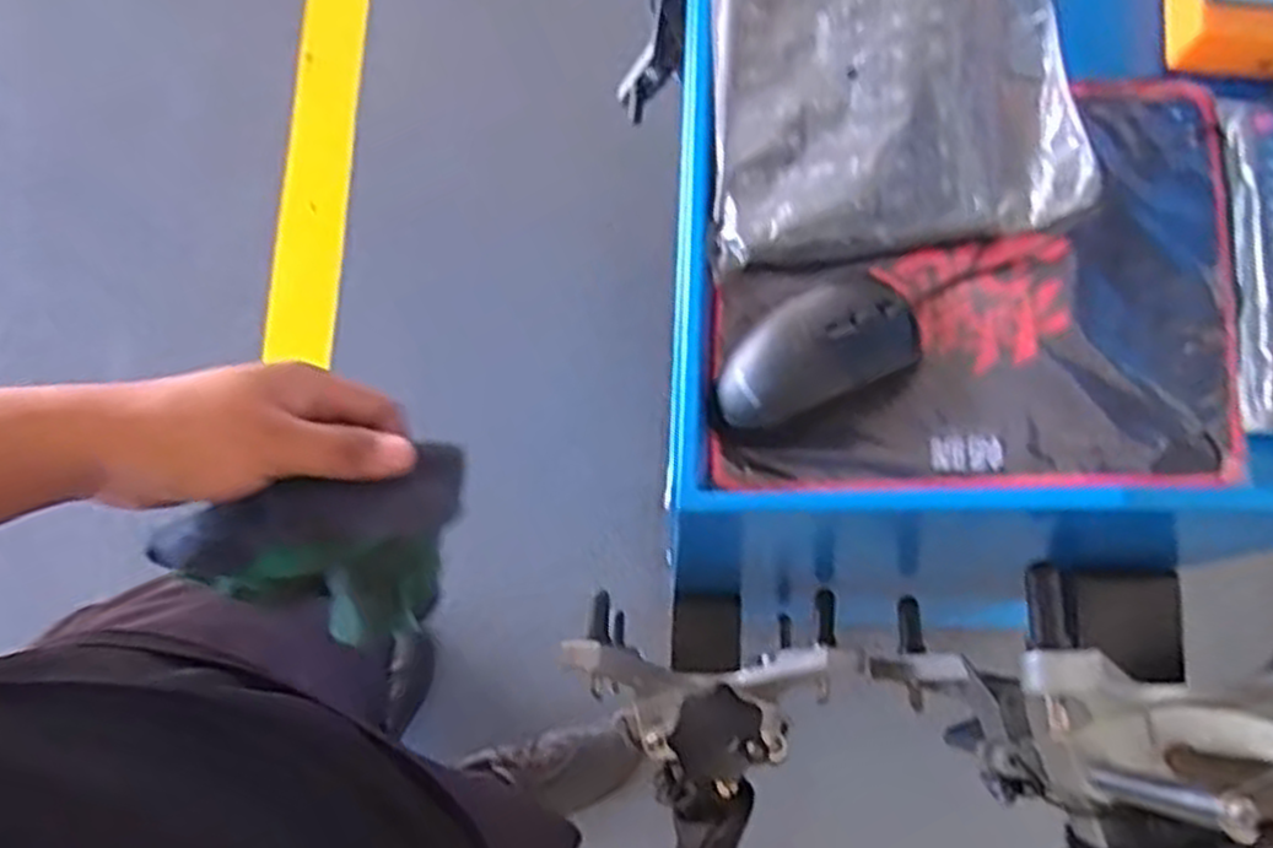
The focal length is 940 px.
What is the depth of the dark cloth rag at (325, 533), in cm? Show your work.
Endpoints: (145, 554), (464, 465)
True size ≈ 15.7 cm
Size in pixels = √((464 - 145)² + (554 - 465)²) = 331 px
Depth = focal length · true size / size in pixels = 940 · 15.7 / 331 = 44.6 cm
